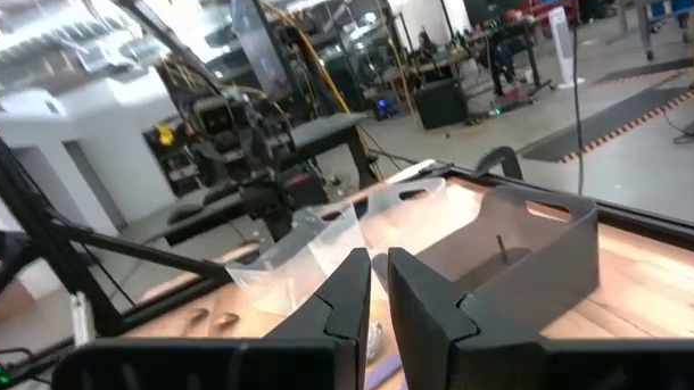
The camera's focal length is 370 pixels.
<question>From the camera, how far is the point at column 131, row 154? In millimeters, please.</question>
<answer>Its depth is about 4755 mm.</answer>
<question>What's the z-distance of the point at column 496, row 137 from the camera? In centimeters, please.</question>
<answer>It's roughly 360 cm from the lens.</answer>
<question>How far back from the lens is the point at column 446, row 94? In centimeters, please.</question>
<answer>Estimated at 451 cm.</answer>
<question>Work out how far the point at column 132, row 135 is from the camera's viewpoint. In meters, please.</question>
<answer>I'd estimate 4.73 m.</answer>
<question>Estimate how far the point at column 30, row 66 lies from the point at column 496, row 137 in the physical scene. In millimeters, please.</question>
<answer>Somewhere around 5284 mm.</answer>
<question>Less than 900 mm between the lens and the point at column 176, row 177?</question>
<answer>Yep</answer>
